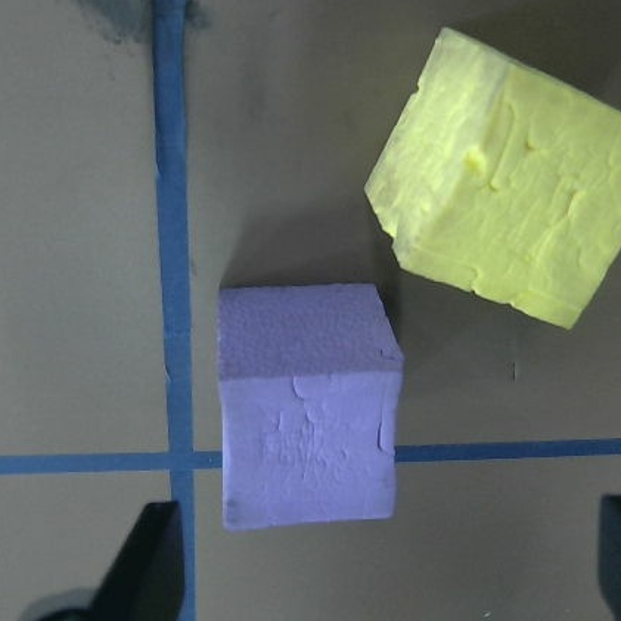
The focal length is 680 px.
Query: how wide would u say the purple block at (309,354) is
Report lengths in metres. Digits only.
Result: 0.052
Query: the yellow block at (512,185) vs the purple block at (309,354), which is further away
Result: purple block
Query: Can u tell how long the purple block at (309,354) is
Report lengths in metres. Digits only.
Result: 0.081
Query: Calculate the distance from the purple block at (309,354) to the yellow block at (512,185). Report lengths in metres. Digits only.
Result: 0.081
